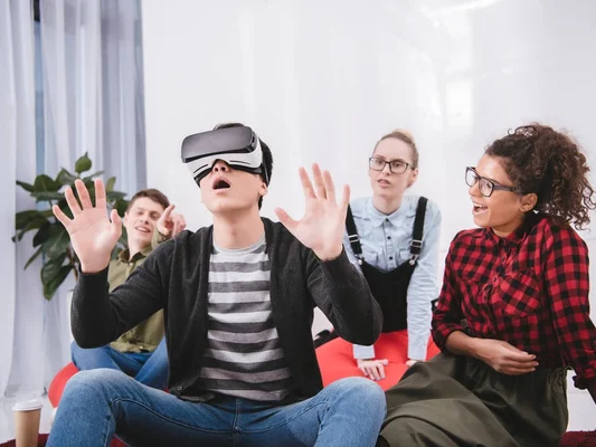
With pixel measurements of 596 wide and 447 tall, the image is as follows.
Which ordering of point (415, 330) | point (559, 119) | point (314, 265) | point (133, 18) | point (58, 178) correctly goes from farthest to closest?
1. point (133, 18)
2. point (58, 178)
3. point (559, 119)
4. point (415, 330)
5. point (314, 265)

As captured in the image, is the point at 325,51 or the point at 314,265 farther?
the point at 325,51

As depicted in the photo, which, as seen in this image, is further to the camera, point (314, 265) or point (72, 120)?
point (72, 120)

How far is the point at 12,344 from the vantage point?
398cm

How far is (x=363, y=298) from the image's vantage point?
1373 mm

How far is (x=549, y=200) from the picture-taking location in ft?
5.87

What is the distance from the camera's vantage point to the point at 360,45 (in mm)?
3944

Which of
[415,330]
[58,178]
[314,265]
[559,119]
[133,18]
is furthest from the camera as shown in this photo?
[133,18]

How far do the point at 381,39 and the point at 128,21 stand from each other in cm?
219

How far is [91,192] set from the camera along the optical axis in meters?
3.99

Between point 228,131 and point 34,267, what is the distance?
10.1ft

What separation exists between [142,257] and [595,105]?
94.1 inches

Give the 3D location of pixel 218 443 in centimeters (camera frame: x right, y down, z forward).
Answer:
(-19, 54, 147)

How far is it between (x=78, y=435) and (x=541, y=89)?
2.86 metres

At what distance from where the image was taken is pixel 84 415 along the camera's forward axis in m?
1.27

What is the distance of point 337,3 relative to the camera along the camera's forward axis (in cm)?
406

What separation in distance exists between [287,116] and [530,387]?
3035 millimetres

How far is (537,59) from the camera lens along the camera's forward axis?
125 inches

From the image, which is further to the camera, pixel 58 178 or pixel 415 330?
pixel 58 178

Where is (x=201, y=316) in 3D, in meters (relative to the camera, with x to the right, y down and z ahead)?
(-0.25, 0.24, 1.55)

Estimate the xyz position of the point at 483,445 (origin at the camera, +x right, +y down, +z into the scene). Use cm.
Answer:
(45, 54, 144)

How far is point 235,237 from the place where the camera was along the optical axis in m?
1.65

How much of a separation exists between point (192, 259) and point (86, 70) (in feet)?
11.0
